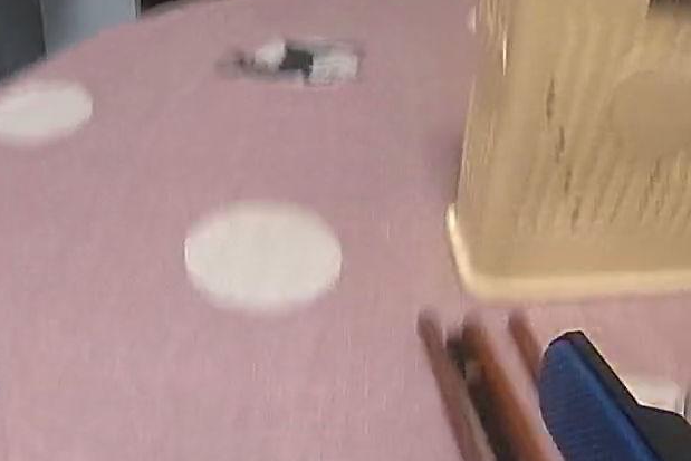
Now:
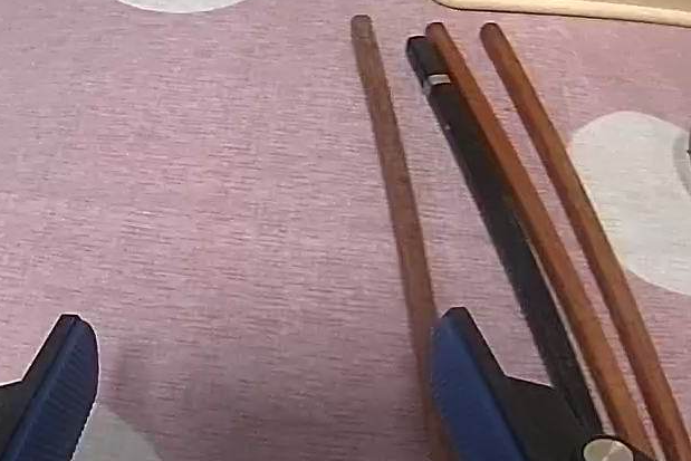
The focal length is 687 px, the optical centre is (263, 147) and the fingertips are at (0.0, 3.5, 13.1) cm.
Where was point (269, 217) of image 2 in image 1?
out of view
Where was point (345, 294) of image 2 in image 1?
out of view
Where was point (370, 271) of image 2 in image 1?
out of view
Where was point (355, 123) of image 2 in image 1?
[407, 410]
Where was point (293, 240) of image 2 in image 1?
out of view
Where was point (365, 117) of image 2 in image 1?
[415, 406]
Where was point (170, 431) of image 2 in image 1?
out of view
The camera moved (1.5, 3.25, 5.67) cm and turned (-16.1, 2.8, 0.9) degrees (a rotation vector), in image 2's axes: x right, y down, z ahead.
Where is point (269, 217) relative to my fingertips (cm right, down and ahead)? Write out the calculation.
Match in image 1: out of view, so can't triangulate
Depth by eye ≈ 17.8 cm
Right of the camera = (x - centre x) × depth / focal length = (269 - 263) × 17.8 / 687 = 0.2 cm
Down from the camera = (y - centre y) × depth / focal length = (217 - 147) × 17.8 / 687 = 1.8 cm
Offset = (right, down, depth) - fingertips = (0.2, 1.8, 17.8) - (0.0, 3.5, 13.1) = (0.2, -1.7, 4.7) cm
Would closing now pinch that exact spot? no
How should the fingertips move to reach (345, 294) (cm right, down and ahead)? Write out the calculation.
Match in image 1: out of view, so can't triangulate
Depth by eye ≈ 16.2 cm
Right of the camera = (x - centre x) × depth / focal length = (345 - 263) × 16.2 / 687 = 1.9 cm
Down from the camera = (y - centre y) × depth / focal length = (294 - 147) × 16.2 / 687 = 3.5 cm
Offset = (right, down, depth) - fingertips = (1.9, 3.5, 16.2) - (0.0, 3.5, 13.1) = (1.9, 0.0, 3.1) cm
Would closing now pinch that exact spot? no
